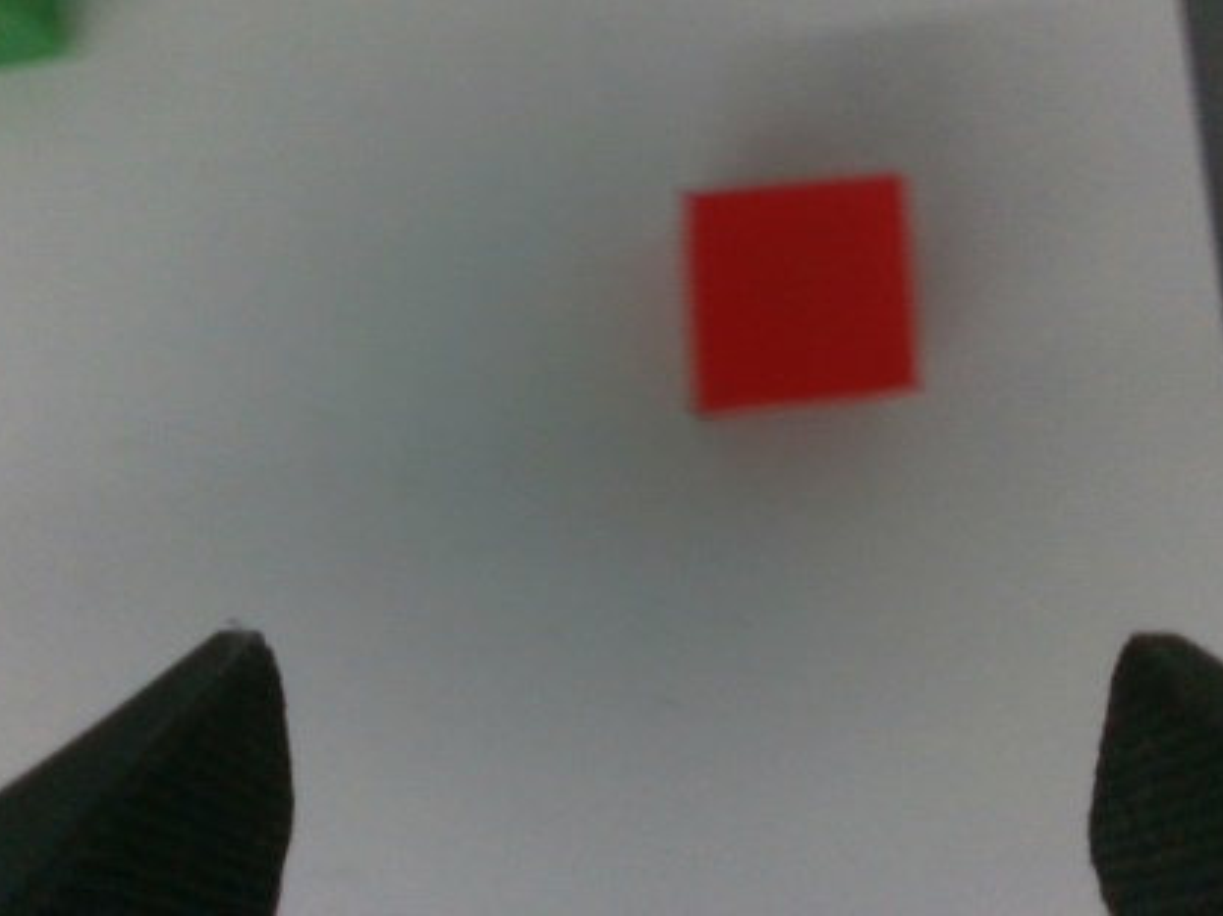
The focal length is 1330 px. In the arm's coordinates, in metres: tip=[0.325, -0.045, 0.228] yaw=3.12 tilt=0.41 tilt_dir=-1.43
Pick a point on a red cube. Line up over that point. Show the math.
Red cube: at (800, 266)
Going straight down, the gripper lands at: (708, 552)
Offset right in the image ≈ 0.020 m
Offset up in the image ≈ 0.067 m
Image right, in the arm's axes = (cos(yaw), sin(yaw)) = (cos(3.12), sin(3.12)) = (-1.000, 0.022)
Image up, in the arm's axes = (-sin(yaw), cos(yaw)) = (-0.022, -1.000)
Move = offset right · image right + offset up · image up = 0.020 · (-1.000, 0.022) + 0.067 · (-0.022, -1.000) = (-0.021, -0.067) m
New position = tip + move = (0.325, -0.045) + (-0.021, -0.067) = (0.304, -0.112) m
Length of the move = √((-0.021)² + (-0.067)²) = 0.070 m
Lined up to begin with (within 0.02 m)? 0.070 ≥ 0.02, so no
